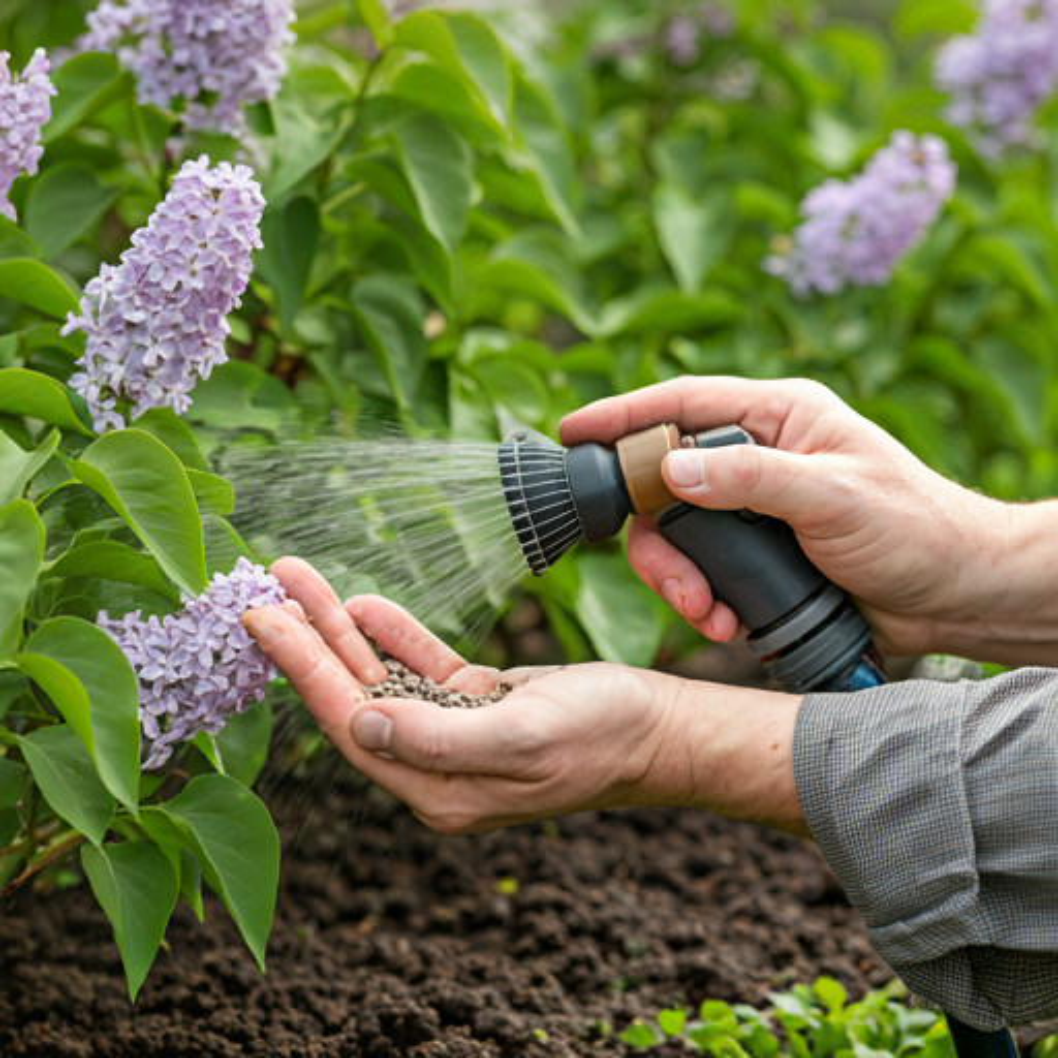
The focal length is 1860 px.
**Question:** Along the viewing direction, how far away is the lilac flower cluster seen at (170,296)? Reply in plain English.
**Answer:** The distance between the lens and the lilac flower cluster seen at (170,296) is 64.7 centimeters.

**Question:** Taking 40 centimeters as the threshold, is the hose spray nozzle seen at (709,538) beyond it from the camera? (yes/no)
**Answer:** Yes.

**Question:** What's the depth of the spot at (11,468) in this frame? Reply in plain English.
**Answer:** Seen from the camera, the spot at (11,468) lies at a depth of 60.8 centimeters.

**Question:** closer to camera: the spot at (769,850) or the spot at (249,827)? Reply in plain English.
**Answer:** Checking the spot at (769,850) against the spot at (249,827), the one with less depth is the spot at (249,827).

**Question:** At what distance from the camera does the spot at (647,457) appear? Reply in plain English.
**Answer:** Judging by eye, the spot at (647,457) is 70.2 centimeters from the camera.

